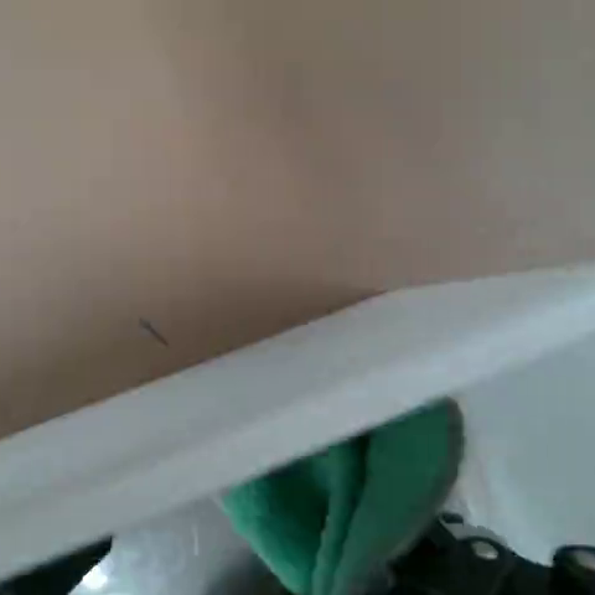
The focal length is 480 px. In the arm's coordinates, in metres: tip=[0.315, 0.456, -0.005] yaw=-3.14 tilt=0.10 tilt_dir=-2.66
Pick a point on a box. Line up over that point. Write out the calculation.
Box: pixel (282, 383)
Going straight down, the gripper lands at: (244, 467)
Gap right in the picture ≈ 0.007 m
Gap up in the picture ≈ 0.041 m
Picture right, in the arm's axes = (cos(yaw), sin(yaw)) = (cos(-3.14), sin(-3.14)) = (-1.000, -0.002)
Picture up, in the arm's axes = (-sin(yaw), cos(yaw)) = (0.002, -1.000)
Move = gap right × picture right + gap up × picture up = 0.007 × (-1.000, -0.002) + 0.041 × (0.002, -1.000) = (-0.007, -0.041) m
New position = tip + move = (0.315, 0.456) + (-0.007, -0.041) = (0.308, 0.415) m
Distance to move = √((-0.007)² + (-0.041)²) = 0.042 m
Lined up already (within 0.02 m)? 0.042 ≥ 0.02, so no
